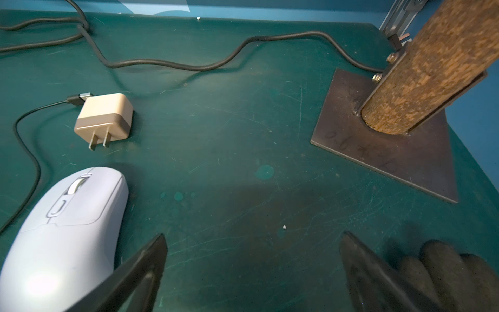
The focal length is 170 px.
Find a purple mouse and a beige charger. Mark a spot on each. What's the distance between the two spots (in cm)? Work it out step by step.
Purple mouse: pixel (67, 229), depth ≈ 12.3 cm
Beige charger: pixel (104, 119), depth ≈ 18.1 cm
Difference across the image ≈ 8.5 cm
Depth difference = 18.1 − 12.3 = 5.8 cm
Distance = √(difference across the image² + depth difference²) = √(8.5² + 5.8²) = 10.3 cm
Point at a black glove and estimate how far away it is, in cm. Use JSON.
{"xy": [445, 270], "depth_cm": 13.0}
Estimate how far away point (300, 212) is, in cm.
16.7
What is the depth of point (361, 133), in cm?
21.6
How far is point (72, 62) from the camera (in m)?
0.265
